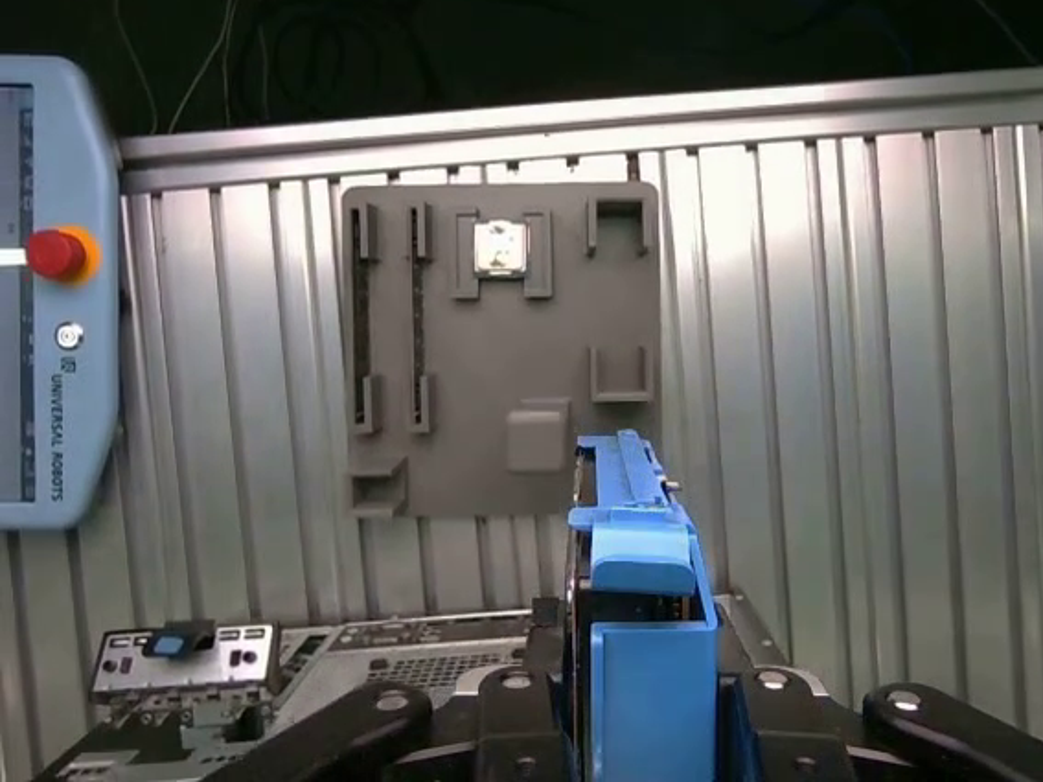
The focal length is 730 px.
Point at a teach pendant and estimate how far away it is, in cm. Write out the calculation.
Location: (46, 286)
Edges: (59, 57), (59, 529)
Size in pixels = 529 - 57 = 472 px
True size ~ 29.4 cm
Depth = focal length * true size / size in pixels = 730 * 29.4 / 472 = 45.5 cm
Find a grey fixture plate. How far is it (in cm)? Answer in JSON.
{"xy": [499, 343], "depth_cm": 47.9}
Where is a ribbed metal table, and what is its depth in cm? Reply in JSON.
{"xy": [920, 361], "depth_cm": 49.2}
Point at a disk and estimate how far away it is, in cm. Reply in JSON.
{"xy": [635, 606], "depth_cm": 12.0}
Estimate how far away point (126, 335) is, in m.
0.484
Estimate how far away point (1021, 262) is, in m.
0.491
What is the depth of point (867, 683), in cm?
49.7
